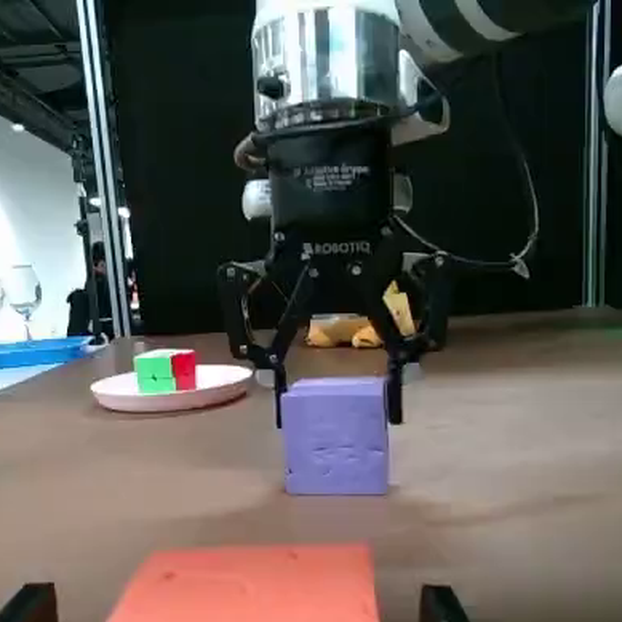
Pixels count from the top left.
> With the gripper not moving, is it right or left that the purple block near 333,416 must go in the image to align with it?
left
> To reach the purple block near 333,416, does the gripper need to move down or up in the image?
up
